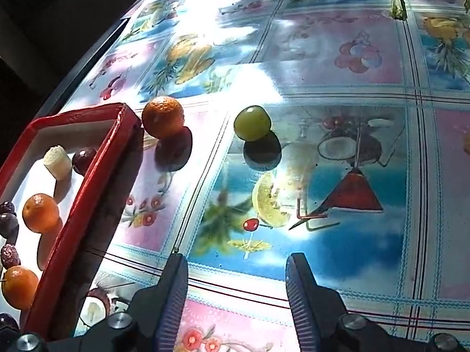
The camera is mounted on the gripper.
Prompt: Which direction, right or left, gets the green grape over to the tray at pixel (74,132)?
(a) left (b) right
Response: (a)

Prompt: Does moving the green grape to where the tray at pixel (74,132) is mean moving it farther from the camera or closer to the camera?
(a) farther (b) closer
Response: (a)

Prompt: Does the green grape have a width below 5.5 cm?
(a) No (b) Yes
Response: (b)

